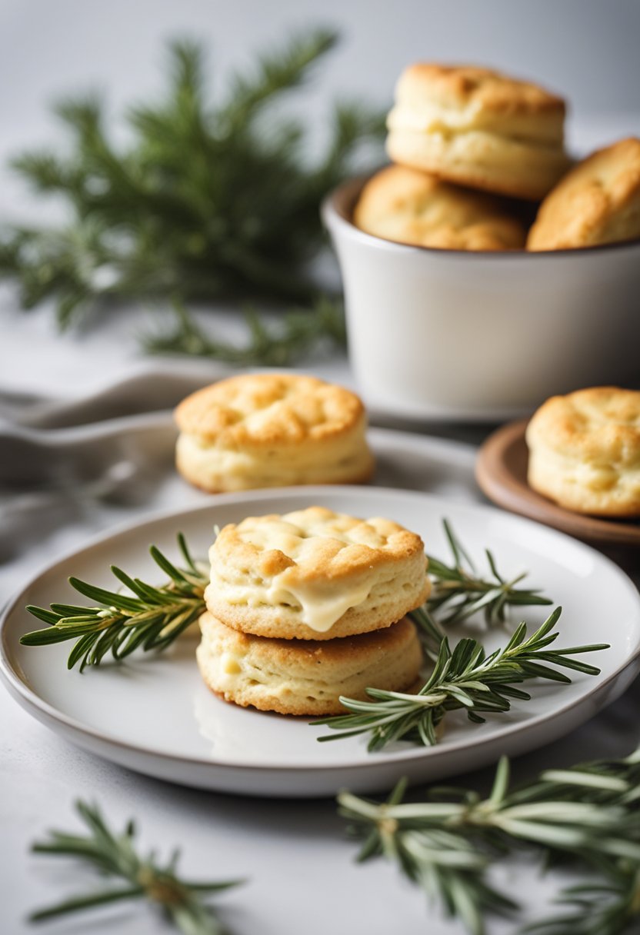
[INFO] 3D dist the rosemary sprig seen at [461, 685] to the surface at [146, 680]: 9.5 cm
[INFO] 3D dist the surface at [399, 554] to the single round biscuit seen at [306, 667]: 4.1 cm
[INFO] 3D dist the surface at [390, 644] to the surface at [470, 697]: 3.1 cm
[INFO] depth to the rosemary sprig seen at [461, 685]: 46.0 cm
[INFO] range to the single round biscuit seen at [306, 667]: 47.0 cm
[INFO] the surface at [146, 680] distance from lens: 49.4 cm
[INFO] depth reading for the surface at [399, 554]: 47.6 cm
